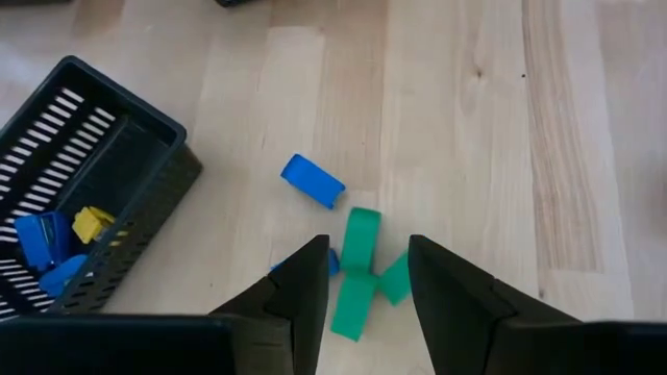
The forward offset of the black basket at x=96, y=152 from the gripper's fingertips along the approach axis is 0.154 metres.
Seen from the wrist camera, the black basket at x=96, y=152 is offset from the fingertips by 0.195 metres left.
